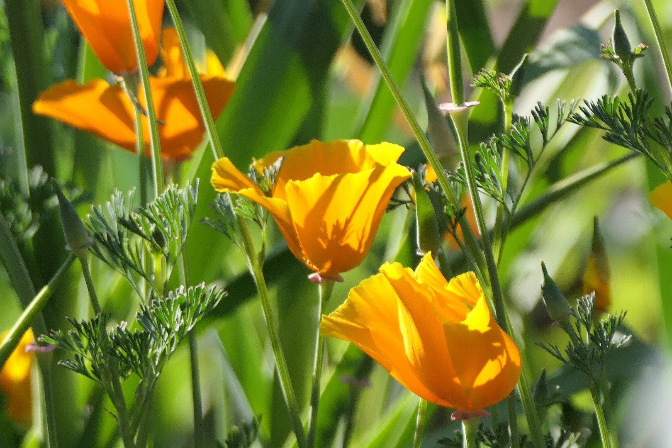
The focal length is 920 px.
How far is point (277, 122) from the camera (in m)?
0.30
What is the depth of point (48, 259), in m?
0.29
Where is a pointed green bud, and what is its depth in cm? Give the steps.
Pixel: (439, 130)
Edge pixels: (420, 74), (452, 170)
Span in the image = √((452 - 420)² + (170 - 74)²) = 101 px
Physical span ≈ 2.6 cm
Depth = focal length × physical span / span in the image = 920 × 2.6 / 101 = 23.7 cm
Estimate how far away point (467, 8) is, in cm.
34.0
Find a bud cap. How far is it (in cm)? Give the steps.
Pixel: (553, 298)
Edge pixels: (541, 261), (562, 320)
Span in the image = √((562 - 541)² + (320 - 261)²) = 63 px
Physical span ≈ 1.4 cm
Depth = focal length × physical span / span in the image = 920 × 1.4 / 63 = 20.4 cm
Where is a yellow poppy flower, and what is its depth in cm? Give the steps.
Pixel: (120, 109)
Edge pixels: (33, 109), (224, 105)
Span in the image = √((224 - 33)² + (109 - 105)²) = 191 px
Physical span ≈ 5.7 cm
Depth = focal length × physical span / span in the image = 920 × 5.7 / 191 = 27.5 cm
